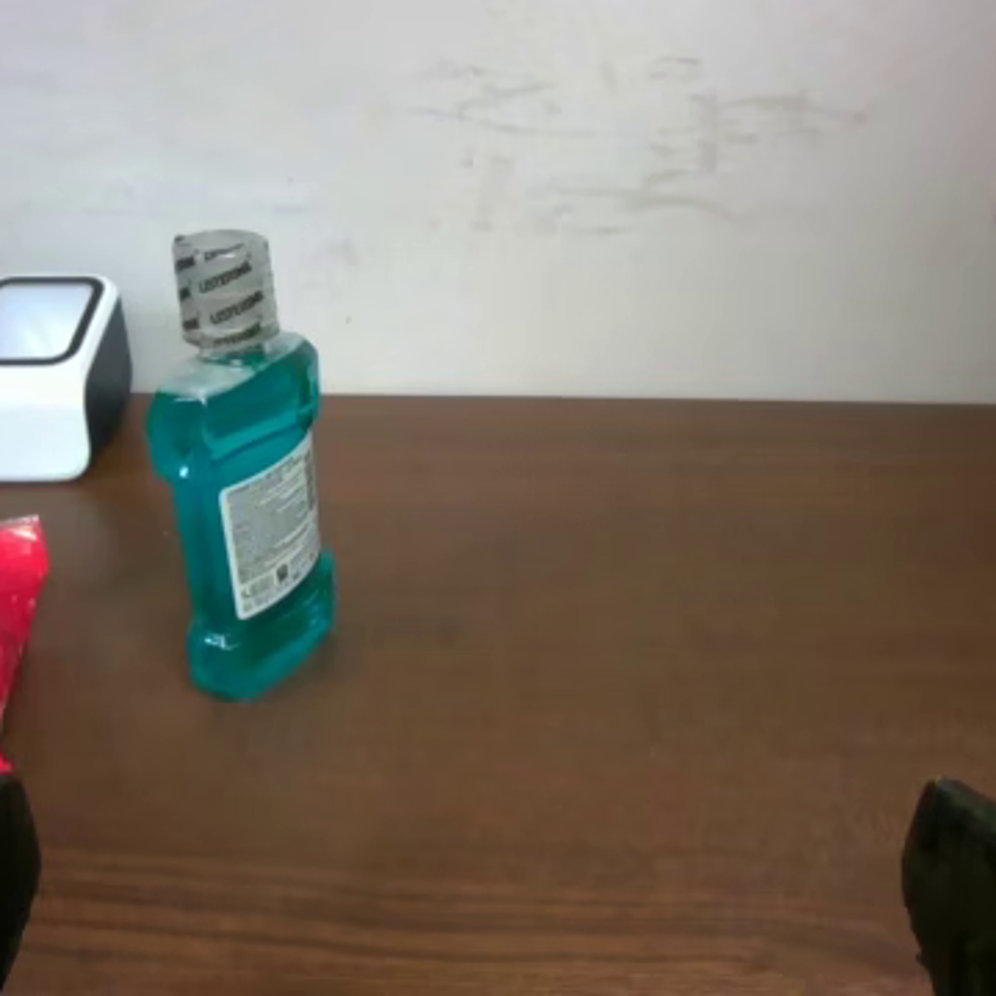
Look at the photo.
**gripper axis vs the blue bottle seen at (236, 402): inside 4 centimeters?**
No.

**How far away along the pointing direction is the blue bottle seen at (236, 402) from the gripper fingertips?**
21.4 centimeters.

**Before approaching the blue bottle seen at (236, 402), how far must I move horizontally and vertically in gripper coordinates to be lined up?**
Left 7.8 centimeters, down 2.6 centimeters.

